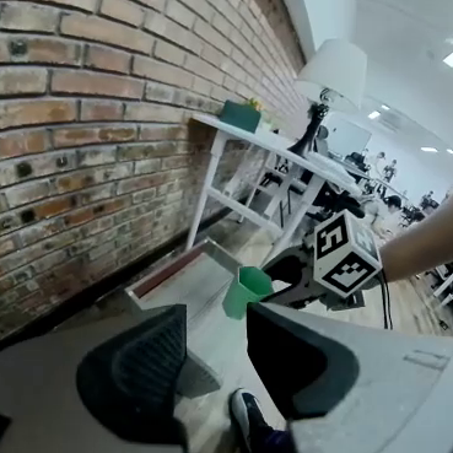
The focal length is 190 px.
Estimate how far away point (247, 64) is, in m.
0.73
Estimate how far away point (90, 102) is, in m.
0.34
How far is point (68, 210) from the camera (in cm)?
42.4
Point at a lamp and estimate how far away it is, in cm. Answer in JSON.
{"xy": [330, 81], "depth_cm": 37.8}
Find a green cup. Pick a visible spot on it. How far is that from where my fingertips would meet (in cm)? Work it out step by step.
Where the fingertips would meet: pixel (231, 297), depth: about 11.0 cm
Green cup: pixel (246, 292), depth: about 28.1 cm
Forward = object depth - fingertip depth = 28.1 - 11.0 = 17.1 cm
Right of the fingertips: about 3.5 cm
Down from the fingertips: about 7.6 cm
Total distance = sqrt(forward^2 + right^2 + down^2) = sqrt(17.1^2 + 3.5^2 + 7.6^2) = 19.0 cm
